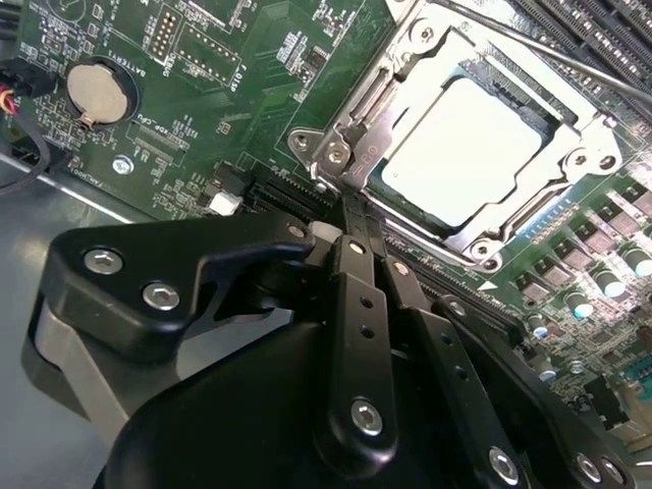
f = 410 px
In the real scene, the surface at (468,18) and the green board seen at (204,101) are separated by 8.8 centimeters, point to point.
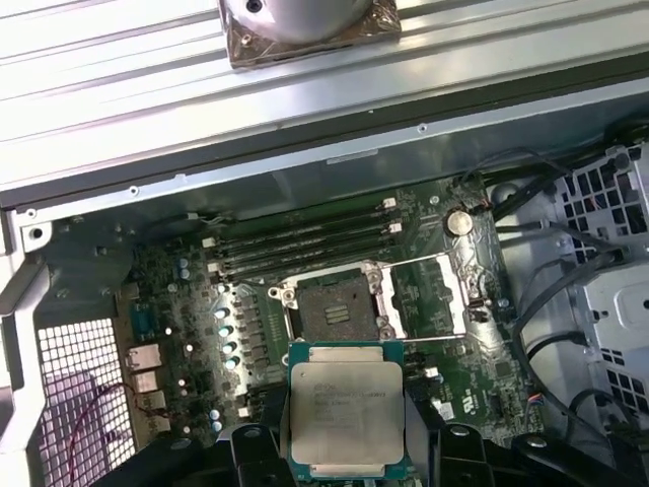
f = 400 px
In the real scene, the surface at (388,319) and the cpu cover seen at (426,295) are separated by 3.7 centimeters, point to point.
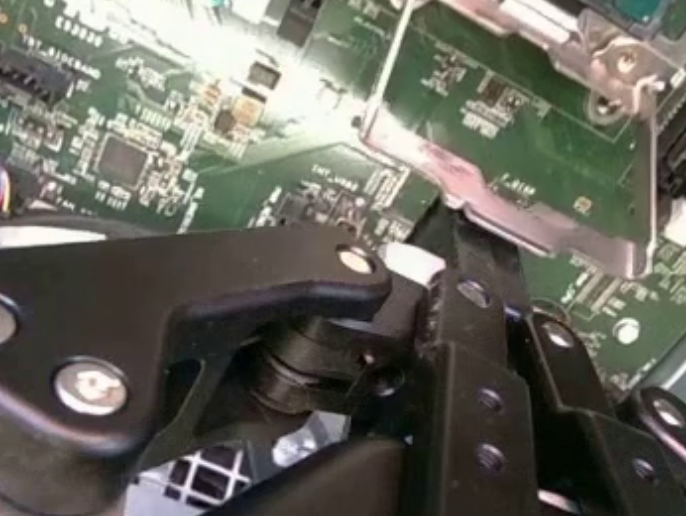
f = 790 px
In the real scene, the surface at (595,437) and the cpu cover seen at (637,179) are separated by 11.9 centimeters, point to point.
